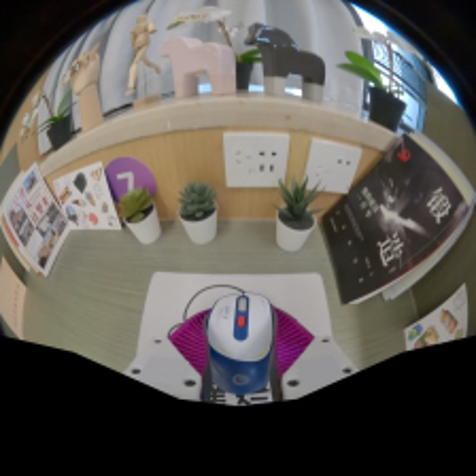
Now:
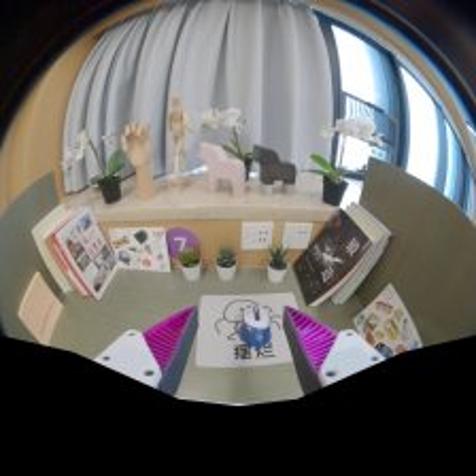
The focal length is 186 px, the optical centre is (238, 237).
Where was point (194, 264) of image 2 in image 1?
[142, 216]
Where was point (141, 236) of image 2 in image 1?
[80, 182]
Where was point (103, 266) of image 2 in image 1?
[49, 232]
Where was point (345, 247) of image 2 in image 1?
[425, 202]
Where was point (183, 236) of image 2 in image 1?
[129, 171]
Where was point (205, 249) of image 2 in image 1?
[163, 189]
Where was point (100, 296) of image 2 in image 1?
[47, 272]
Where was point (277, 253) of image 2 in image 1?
[295, 197]
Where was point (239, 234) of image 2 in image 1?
[220, 158]
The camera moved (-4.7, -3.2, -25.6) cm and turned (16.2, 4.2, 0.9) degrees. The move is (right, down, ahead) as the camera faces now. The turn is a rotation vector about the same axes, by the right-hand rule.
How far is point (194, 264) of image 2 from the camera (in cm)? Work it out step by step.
Match in image 1: (142, 216)
Lens distortion: too large to triangulate
Depth ≈ 51.8 cm
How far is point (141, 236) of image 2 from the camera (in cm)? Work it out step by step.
Match in image 1: (80, 182)
Lens distortion: too large to triangulate
Depth ≈ 51.1 cm
